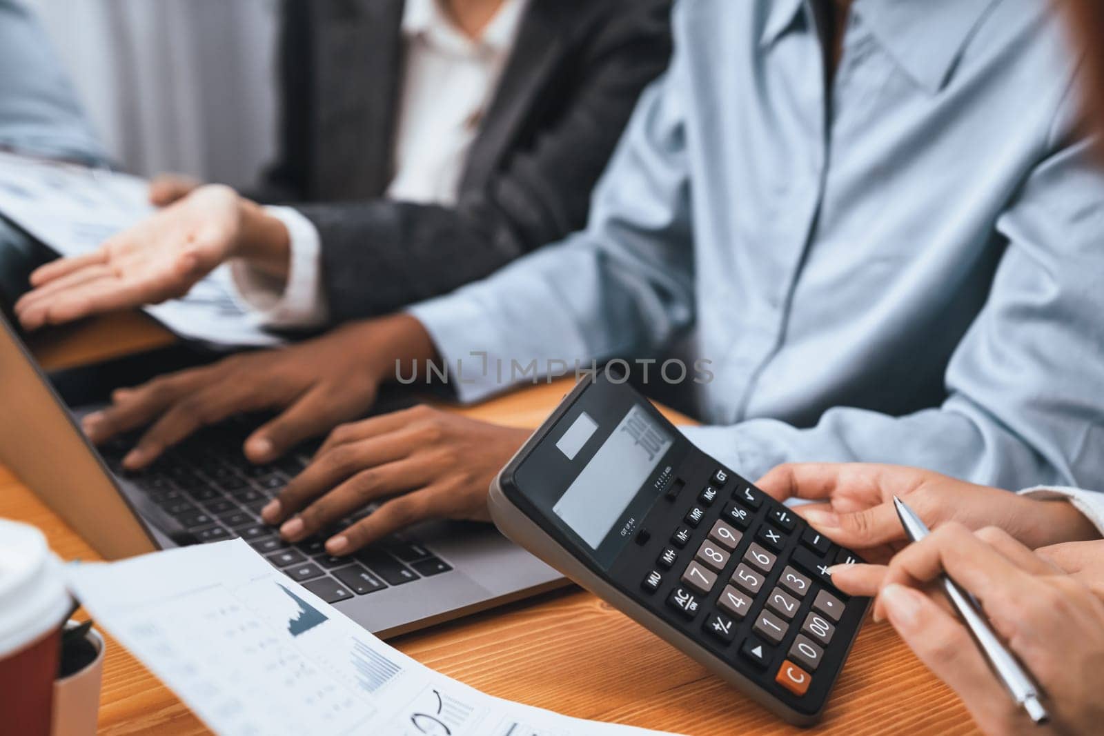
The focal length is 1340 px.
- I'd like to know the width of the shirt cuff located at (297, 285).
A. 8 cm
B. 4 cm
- A
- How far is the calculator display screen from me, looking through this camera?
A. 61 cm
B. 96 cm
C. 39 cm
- A
